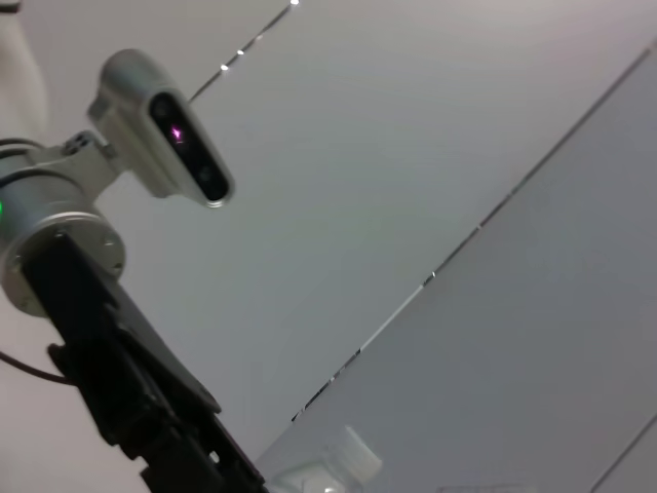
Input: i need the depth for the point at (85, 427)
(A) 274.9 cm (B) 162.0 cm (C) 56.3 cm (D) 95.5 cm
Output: C
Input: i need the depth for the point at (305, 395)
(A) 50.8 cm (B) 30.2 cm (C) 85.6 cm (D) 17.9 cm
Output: C
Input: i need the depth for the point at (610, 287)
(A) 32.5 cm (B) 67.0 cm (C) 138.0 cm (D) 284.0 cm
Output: B
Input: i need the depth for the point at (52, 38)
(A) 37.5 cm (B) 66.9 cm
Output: B
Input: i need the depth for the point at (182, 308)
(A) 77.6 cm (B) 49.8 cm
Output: A
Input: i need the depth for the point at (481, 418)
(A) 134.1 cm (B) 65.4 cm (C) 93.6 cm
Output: B
